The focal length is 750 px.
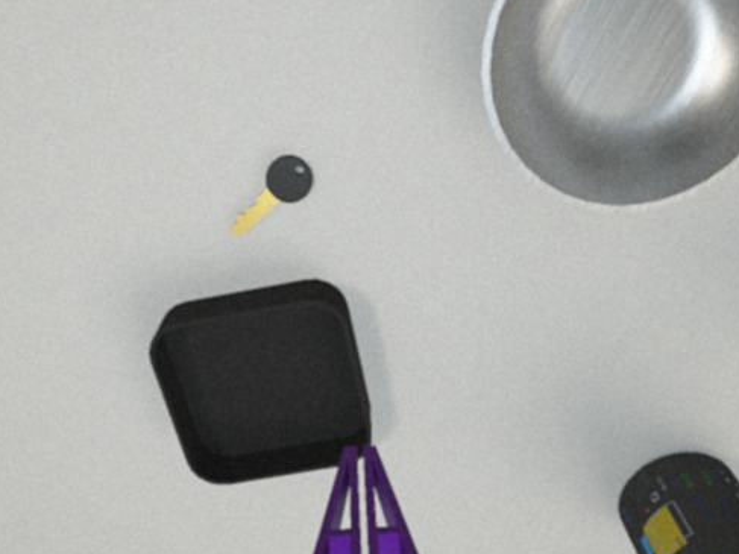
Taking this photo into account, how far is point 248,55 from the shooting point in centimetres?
32.4

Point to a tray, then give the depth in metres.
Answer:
[263, 381], 0.384 metres

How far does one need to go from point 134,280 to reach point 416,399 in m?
0.157

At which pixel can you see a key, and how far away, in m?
(276, 190), 0.344 m

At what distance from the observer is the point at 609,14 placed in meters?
0.317

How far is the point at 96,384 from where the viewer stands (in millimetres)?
386

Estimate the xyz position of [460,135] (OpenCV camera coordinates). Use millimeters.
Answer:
(41, -63, 339)

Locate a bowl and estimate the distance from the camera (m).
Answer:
(642, 66), 0.325 m

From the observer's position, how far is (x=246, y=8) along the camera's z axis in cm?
31.6

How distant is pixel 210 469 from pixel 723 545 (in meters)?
0.252

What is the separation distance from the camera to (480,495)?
42.0cm

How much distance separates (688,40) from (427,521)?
28.1cm

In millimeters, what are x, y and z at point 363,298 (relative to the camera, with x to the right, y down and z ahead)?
(-3, 11, 370)

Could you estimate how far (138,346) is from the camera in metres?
0.378

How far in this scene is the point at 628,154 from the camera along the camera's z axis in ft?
1.097

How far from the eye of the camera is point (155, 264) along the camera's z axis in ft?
1.183
